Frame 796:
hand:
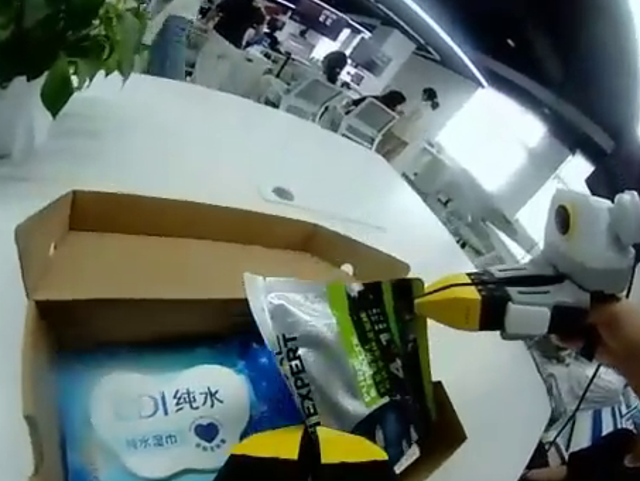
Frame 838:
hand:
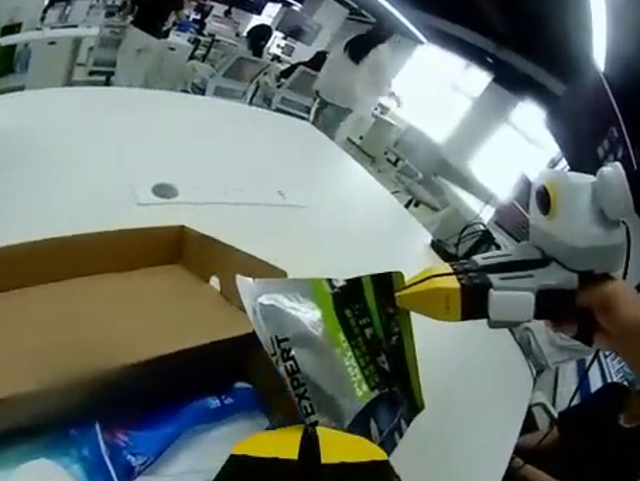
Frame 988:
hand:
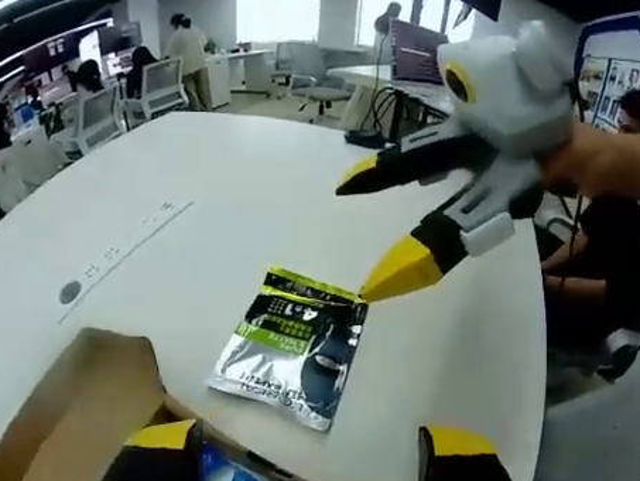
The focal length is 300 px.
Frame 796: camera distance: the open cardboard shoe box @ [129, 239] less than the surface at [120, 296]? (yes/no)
No
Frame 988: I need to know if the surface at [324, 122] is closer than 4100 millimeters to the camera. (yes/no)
Yes
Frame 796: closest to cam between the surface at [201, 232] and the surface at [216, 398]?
The surface at [216, 398]
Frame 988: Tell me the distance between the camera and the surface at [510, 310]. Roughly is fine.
About 326 millimeters
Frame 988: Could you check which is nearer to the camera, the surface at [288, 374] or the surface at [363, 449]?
The surface at [363, 449]
